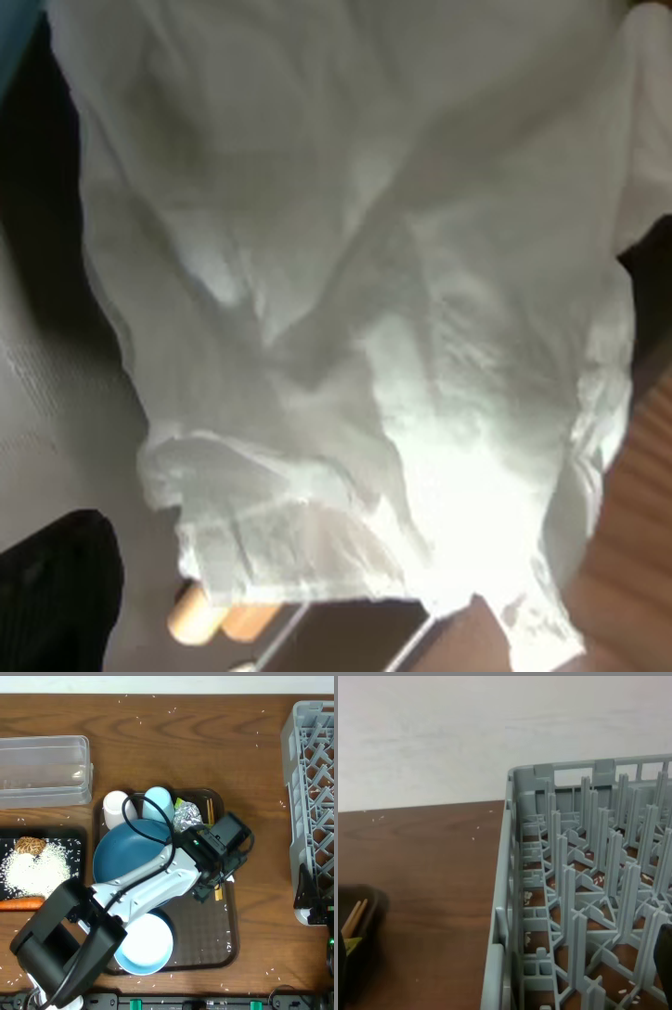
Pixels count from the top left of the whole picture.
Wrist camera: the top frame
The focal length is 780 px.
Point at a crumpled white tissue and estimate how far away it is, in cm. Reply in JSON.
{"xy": [371, 273], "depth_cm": 8.7}
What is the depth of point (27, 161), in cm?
9.0
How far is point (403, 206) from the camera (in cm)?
8.5
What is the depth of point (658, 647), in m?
0.19
